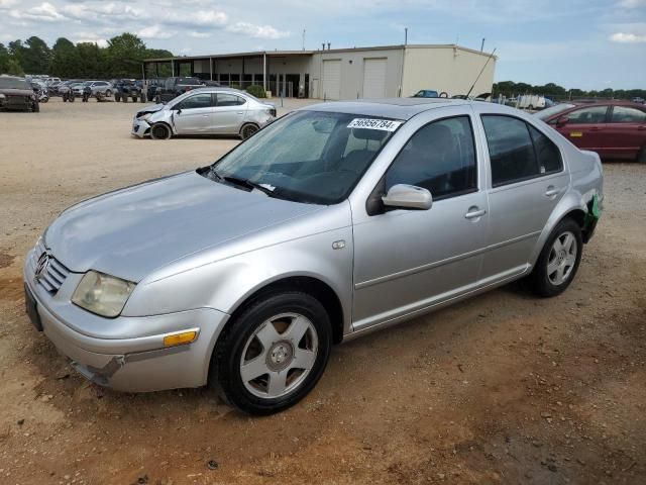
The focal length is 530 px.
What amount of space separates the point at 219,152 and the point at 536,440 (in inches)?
433

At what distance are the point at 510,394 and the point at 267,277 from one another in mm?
1671

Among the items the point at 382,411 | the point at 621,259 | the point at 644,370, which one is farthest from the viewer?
the point at 621,259

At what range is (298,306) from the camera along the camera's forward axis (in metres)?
2.72

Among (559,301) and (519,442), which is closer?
(519,442)

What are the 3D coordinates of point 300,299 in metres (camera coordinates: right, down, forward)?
(-0.12, 0.29, 2.72)

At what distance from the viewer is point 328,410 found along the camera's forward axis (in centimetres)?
292

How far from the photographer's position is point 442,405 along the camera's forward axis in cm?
301

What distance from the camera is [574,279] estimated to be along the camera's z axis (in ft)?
16.5

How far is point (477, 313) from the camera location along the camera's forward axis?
4.23 m

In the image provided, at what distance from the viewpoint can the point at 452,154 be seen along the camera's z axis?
350 cm

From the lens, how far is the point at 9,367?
10.5 feet

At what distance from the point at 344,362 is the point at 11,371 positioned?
203 centimetres

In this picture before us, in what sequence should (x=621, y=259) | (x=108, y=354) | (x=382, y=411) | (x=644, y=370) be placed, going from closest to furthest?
1. (x=108, y=354)
2. (x=382, y=411)
3. (x=644, y=370)
4. (x=621, y=259)

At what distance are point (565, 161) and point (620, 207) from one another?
466 centimetres

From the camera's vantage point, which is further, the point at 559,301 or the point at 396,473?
the point at 559,301

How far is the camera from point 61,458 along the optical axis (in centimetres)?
249

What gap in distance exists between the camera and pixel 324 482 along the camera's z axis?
240 centimetres

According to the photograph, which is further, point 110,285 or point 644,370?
point 644,370

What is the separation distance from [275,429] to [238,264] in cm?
92

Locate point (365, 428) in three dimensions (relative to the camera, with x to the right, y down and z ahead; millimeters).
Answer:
(227, 986, 2787)

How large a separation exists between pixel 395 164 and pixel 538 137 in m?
1.66

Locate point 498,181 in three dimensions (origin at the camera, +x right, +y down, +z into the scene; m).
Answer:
(1.23, -0.43, 3.69)
